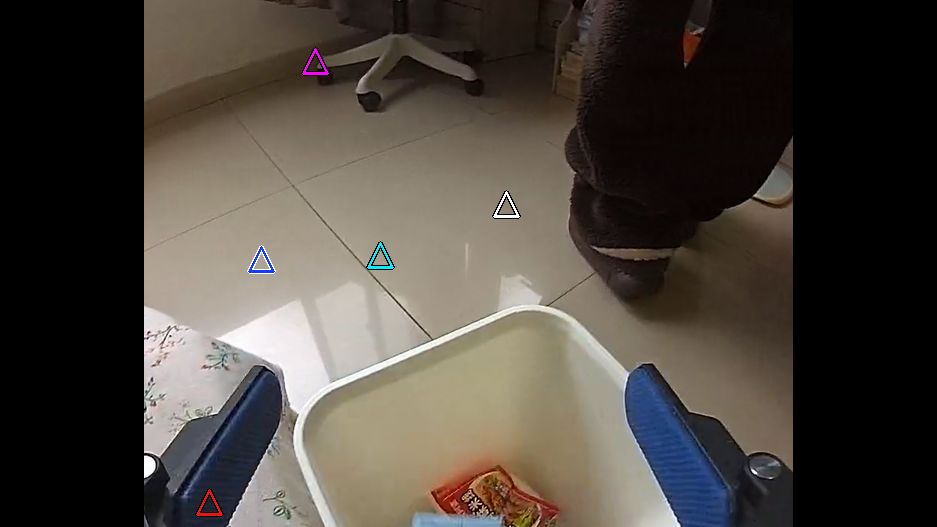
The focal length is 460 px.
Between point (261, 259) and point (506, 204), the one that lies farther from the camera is point (506, 204).
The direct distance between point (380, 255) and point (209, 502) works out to 29.9 in.
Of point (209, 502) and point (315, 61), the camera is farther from point (315, 61).
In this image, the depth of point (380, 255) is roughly 32.2 in.
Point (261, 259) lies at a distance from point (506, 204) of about 19.4 in.
